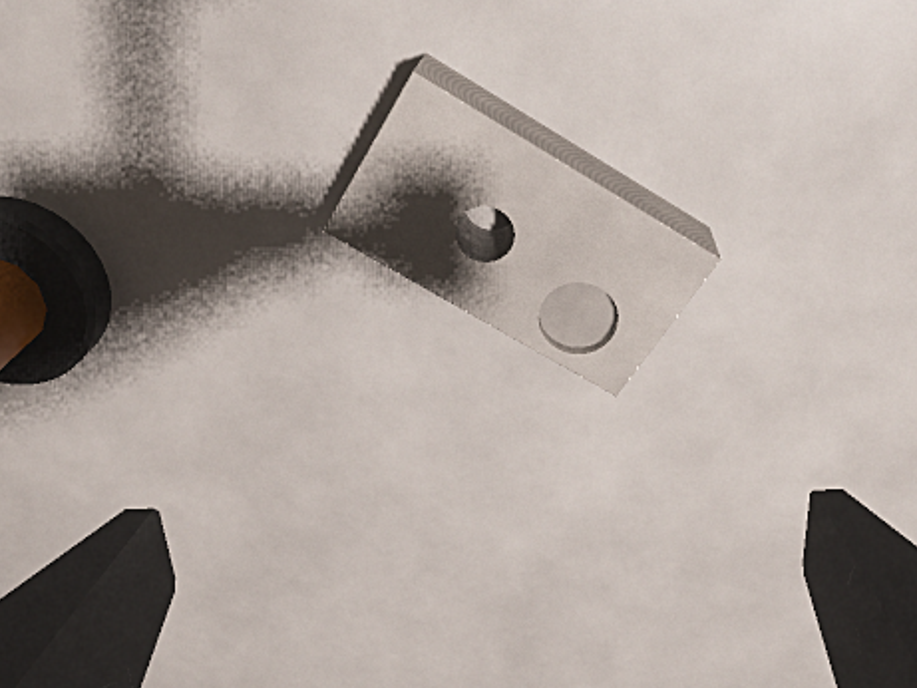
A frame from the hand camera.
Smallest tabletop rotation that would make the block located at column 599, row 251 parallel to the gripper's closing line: 34 deg
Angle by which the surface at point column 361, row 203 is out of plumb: 90 deg
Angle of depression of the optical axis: 62 deg
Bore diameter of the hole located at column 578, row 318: 3 cm
